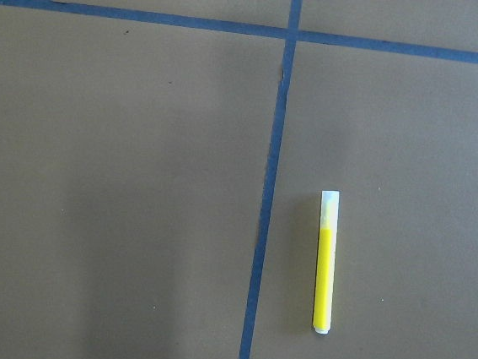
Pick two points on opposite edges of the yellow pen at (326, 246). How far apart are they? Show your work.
Actual size ≈ 13.2 cm
Edge pixels: (321, 333), (330, 191)
Size in pixels = sqrt((330 - 321)^2 + (333 - 191)^2) = 142 px
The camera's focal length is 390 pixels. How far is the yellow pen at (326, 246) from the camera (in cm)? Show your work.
Distance from the camera = focal length * actual size / size in pixels = 390 * 13.2 / 142 = 36.3 cm
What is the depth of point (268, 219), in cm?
37.4
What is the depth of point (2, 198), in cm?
38.6
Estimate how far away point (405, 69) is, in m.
0.367
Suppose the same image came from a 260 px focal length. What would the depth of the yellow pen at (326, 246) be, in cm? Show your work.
Distance from the camera = focal length * actual size / size in pixels = 260 * 13.2 / 142 = 24.2 cm
